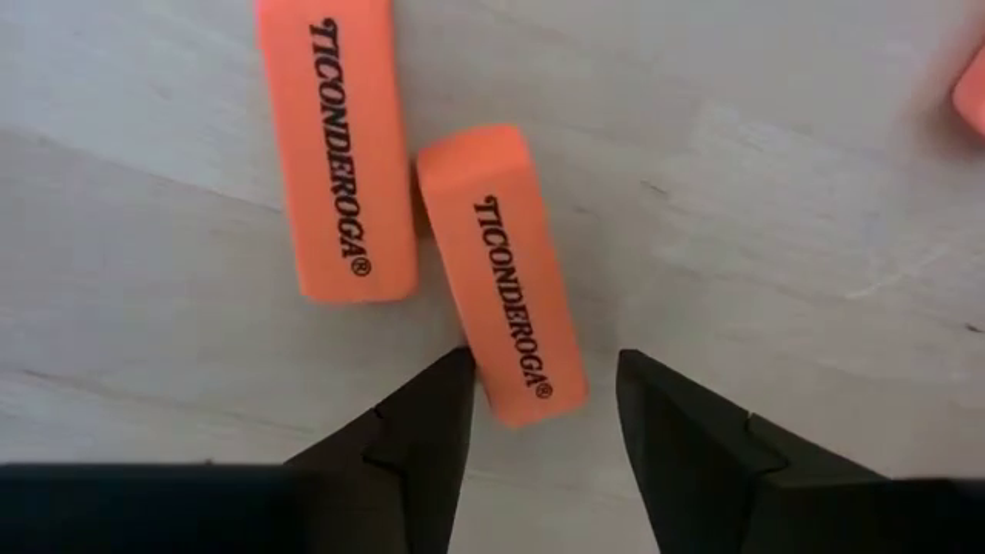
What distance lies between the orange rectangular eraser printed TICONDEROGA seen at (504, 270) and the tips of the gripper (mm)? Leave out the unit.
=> 33
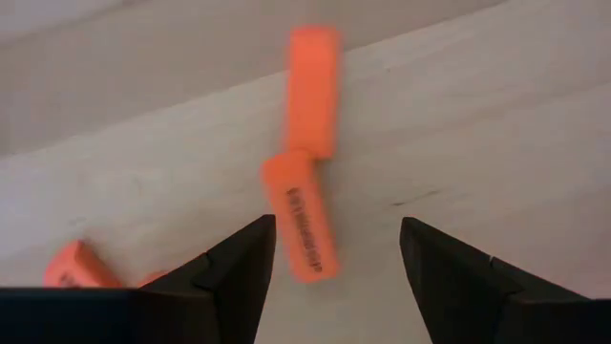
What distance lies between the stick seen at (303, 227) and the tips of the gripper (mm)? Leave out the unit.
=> 28
